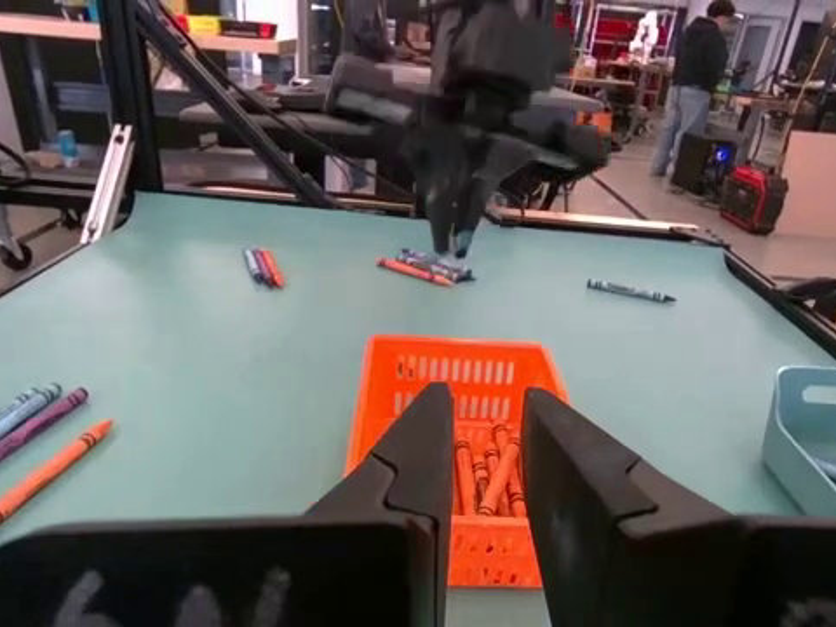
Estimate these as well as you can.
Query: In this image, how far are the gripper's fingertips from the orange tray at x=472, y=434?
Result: 24.9 cm
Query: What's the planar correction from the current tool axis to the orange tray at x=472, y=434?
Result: 1.0 cm to the right, 13.6 cm down
